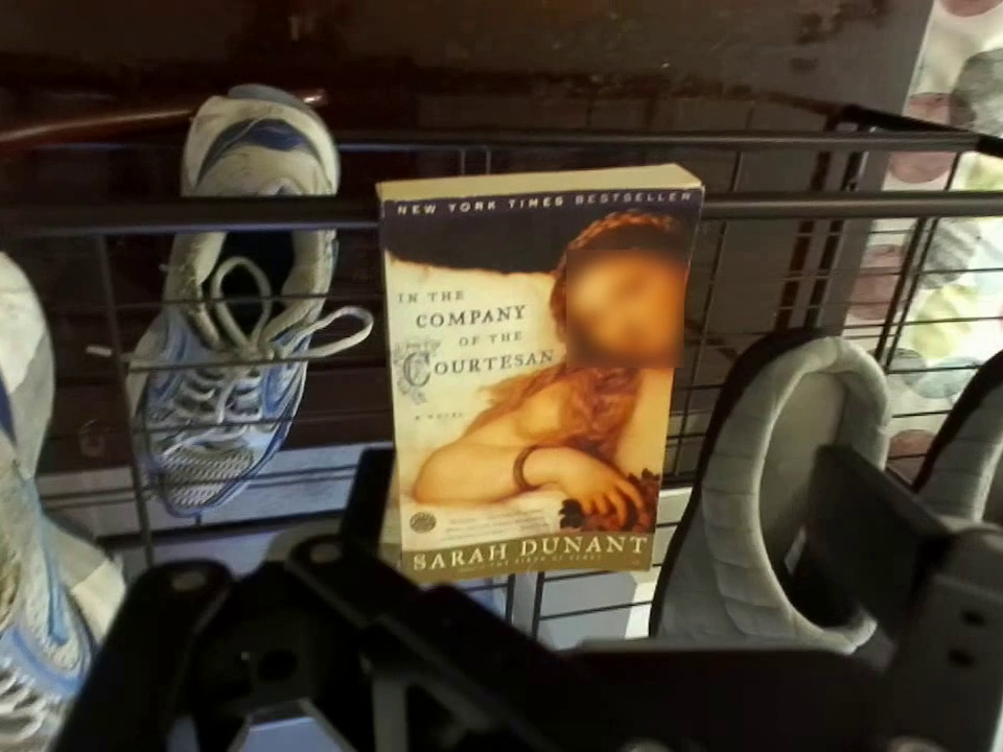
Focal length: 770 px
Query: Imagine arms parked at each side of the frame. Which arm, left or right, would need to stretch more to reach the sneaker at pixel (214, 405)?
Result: Right.
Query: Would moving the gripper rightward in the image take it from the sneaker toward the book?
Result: Yes.
